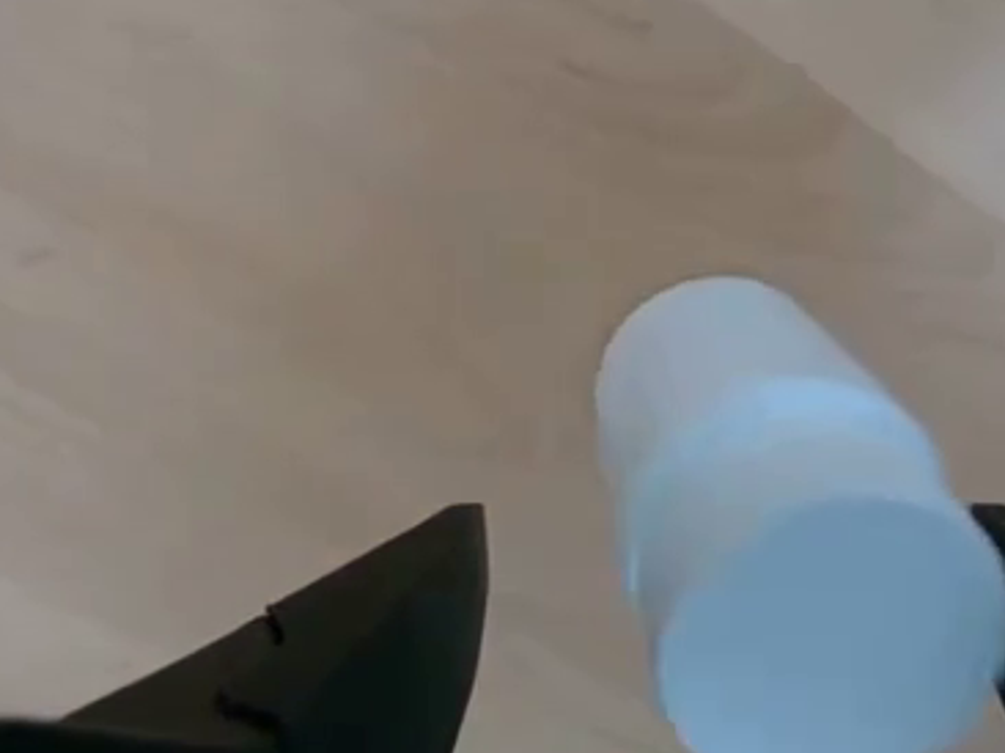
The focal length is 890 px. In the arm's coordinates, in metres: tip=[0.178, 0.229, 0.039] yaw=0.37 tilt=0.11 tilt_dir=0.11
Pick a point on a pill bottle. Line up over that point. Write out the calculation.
Pill bottle: pixel (797, 562)
Going straight down, the gripper lands at: (720, 536)
Offset right in the picture ≈ 0.002 m
Offset up in the picture ≈ 0.012 m, ignoring height (the point only appears below the landing spot because of the viewpoint)
Picture right, in the arm's axes = (cos(yaw), sin(yaw)) = (cos(0.37), sin(0.37)) = (0.932, 0.362)
Picture up, in the arm's axes = (-sin(yaw), cos(yaw)) = (-0.362, 0.932)
Move = offset right * picture right + offset up * picture up = 0.002 * (0.932, 0.362) + 0.012 * (-0.362, 0.932) = (-0.002, 0.012) m
Target = tip + move = (0.178, 0.229) + (-0.002, 0.012) = (0.176, 0.241) m
Distance to move = sqrt((-0.002)^2 + 0.012^2) = 0.012 m
Lined up already (within 0.02 m)? 0.012 < 0.02, so yes
